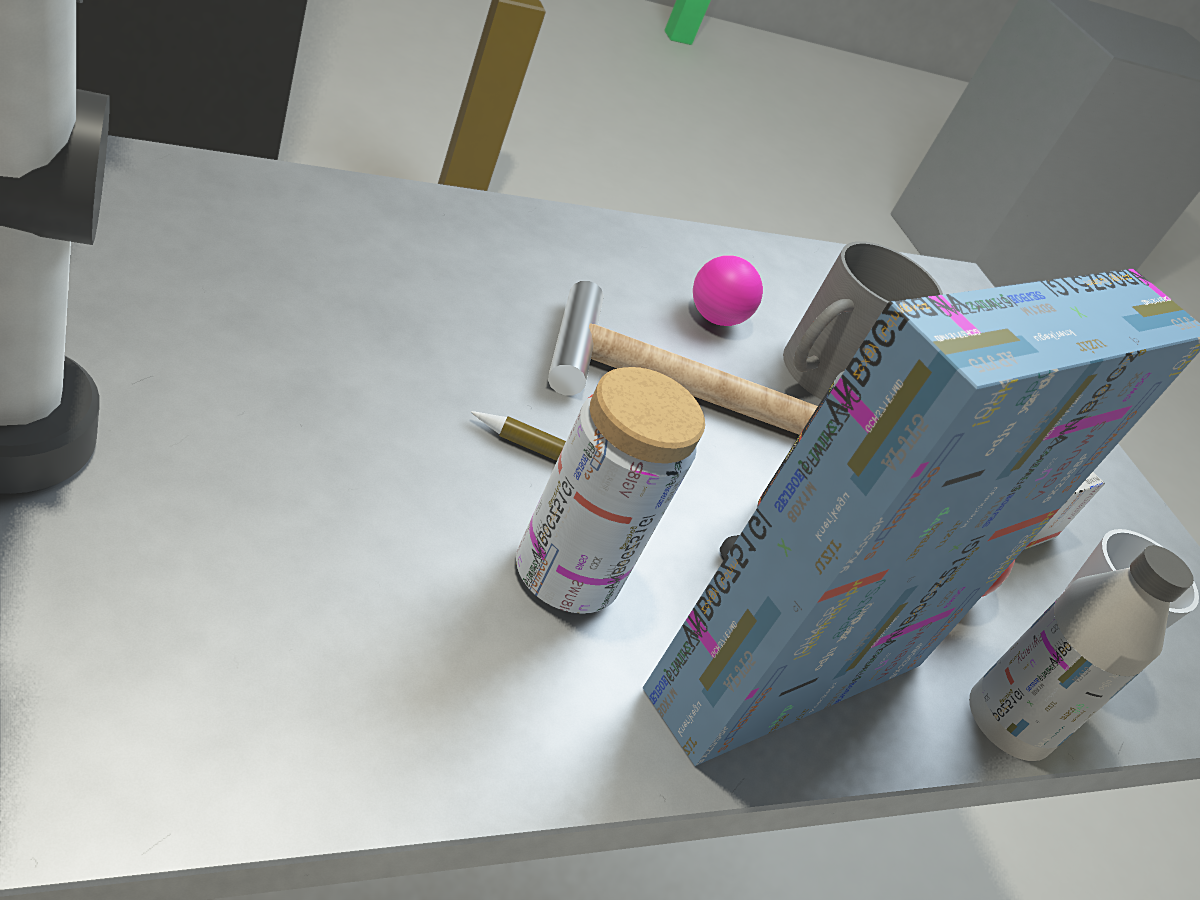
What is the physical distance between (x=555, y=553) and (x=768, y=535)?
0.14 m

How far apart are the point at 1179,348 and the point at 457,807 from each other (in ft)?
1.34

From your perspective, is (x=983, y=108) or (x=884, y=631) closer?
(x=884, y=631)

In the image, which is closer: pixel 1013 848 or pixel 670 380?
pixel 670 380

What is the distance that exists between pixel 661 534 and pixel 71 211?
1.301 feet

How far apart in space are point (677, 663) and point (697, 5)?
320.7cm

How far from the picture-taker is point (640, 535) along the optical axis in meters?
0.63

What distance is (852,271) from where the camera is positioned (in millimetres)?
932

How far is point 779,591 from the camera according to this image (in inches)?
21.53

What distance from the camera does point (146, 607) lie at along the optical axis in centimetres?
57.4

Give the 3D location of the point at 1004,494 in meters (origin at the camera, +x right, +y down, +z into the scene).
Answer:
(0.198, 0.022, 0.564)

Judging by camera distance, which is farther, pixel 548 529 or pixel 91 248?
pixel 91 248

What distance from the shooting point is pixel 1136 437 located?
9.027 feet

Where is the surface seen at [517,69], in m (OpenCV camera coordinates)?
(-0.150, -0.690, 2.085)

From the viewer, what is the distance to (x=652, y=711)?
0.64 metres

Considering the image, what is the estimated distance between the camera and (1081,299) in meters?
0.54

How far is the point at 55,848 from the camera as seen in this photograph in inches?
18.84
